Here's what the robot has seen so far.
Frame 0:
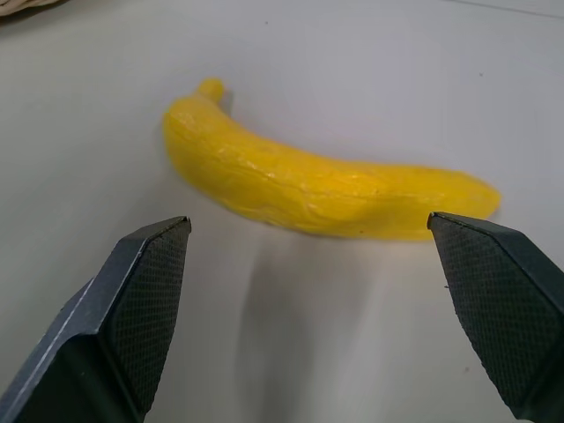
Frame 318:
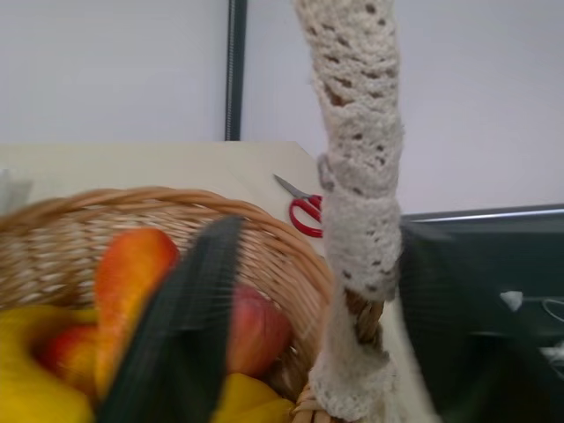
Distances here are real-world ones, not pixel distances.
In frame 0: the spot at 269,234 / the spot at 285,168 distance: 3 centimeters
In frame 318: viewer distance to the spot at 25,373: 15 centimeters
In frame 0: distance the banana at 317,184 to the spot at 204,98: 8 centimeters
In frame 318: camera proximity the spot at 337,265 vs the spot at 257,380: the spot at 337,265
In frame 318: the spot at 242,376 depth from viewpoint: 19 centimeters
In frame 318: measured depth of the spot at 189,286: 7 centimeters
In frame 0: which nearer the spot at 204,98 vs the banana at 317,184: the banana at 317,184
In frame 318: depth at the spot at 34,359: 17 centimeters
